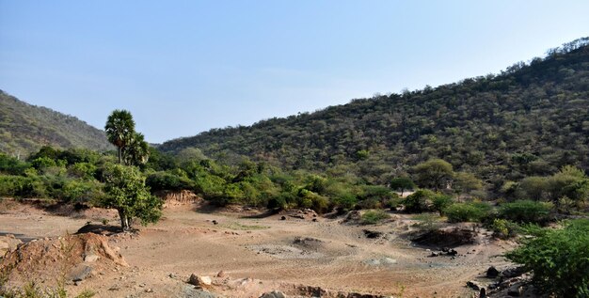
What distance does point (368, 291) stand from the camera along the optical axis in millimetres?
12500

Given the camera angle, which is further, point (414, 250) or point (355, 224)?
point (355, 224)

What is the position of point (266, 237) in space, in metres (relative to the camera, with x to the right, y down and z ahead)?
(-1.51, 4.81, 23.12)

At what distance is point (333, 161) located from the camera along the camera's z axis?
66688mm

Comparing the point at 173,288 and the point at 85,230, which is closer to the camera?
the point at 173,288

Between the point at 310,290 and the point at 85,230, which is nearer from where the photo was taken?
the point at 310,290

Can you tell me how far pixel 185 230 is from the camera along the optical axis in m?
23.0

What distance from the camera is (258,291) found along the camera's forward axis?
1153 cm

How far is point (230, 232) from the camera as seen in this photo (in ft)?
78.0

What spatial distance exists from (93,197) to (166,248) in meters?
14.8

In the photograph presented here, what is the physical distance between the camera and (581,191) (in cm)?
2784

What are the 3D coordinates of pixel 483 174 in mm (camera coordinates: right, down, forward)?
(20779, 2798, 46844)

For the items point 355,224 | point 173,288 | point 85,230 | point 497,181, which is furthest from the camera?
point 497,181

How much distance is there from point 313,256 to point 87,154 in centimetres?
4388

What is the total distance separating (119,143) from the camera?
104ft

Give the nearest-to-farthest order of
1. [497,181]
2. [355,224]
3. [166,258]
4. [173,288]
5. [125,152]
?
[173,288], [166,258], [355,224], [125,152], [497,181]

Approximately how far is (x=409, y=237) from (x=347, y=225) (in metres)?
5.61

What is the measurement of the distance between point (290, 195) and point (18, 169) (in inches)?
1094

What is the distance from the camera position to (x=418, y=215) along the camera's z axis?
28.9 meters

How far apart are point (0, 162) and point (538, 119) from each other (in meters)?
65.3

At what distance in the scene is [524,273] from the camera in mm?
12375

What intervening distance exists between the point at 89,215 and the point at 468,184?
1297 inches

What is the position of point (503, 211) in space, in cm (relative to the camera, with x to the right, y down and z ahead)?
(1169, 347, 2375)
